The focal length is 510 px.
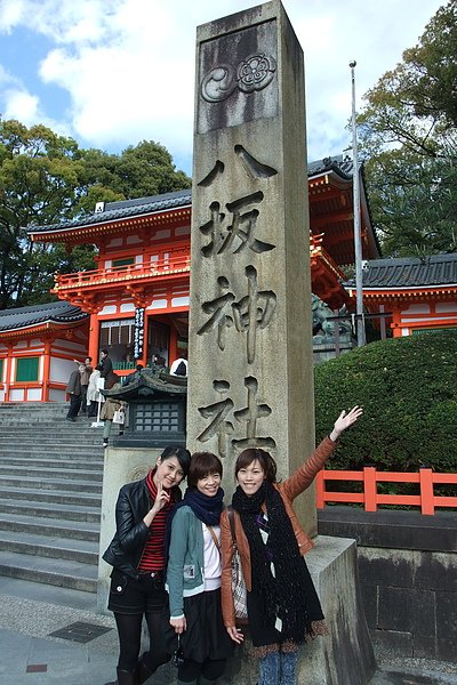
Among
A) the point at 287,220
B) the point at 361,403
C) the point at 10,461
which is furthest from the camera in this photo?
the point at 10,461

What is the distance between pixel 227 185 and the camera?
11.5 feet

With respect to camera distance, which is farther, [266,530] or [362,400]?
[362,400]

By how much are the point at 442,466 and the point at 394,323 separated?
988 cm

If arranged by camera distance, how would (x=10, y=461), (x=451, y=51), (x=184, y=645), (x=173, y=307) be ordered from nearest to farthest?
(x=184, y=645)
(x=451, y=51)
(x=10, y=461)
(x=173, y=307)

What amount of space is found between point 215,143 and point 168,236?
48.9 feet

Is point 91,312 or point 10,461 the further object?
point 91,312

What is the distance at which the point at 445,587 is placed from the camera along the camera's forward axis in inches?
141

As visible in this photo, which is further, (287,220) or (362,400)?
(362,400)

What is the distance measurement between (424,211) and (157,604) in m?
4.62

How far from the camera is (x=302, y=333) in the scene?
3.45 m

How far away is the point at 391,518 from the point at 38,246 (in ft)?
96.7

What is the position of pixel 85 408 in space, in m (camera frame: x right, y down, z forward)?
(-4.13, 1.89, 14.72)

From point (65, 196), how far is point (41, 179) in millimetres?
1530

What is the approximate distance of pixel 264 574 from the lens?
2.22 m

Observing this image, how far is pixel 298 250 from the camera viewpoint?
3537 mm

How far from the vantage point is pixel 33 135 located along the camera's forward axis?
28.0 metres

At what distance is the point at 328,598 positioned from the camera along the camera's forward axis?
265cm

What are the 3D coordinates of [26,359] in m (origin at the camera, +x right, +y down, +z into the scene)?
(-7.63, 0.63, 19.34)

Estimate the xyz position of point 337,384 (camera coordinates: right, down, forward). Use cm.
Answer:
(111, 42, 520)

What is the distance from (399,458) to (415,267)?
37.9 feet

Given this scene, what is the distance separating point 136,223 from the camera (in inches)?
685

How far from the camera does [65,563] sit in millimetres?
5184
